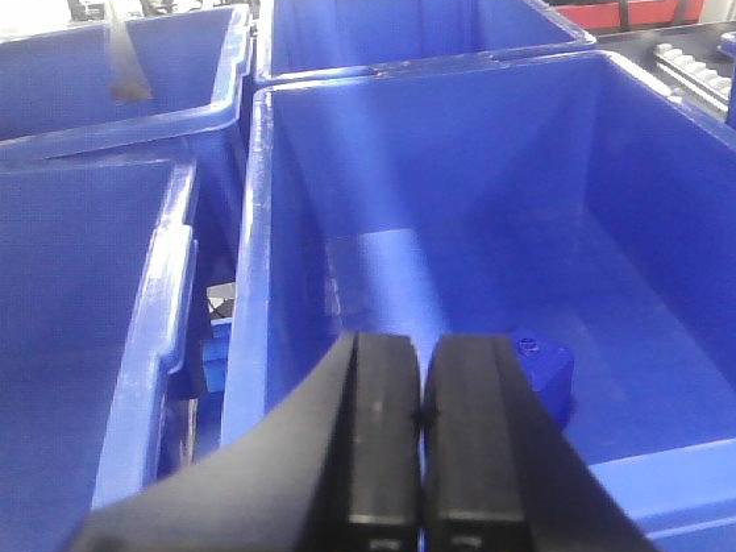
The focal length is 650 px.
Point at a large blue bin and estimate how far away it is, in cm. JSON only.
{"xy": [349, 24], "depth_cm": 104.6}
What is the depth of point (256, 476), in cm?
7.1
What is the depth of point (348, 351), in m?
0.110
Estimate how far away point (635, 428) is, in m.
0.461
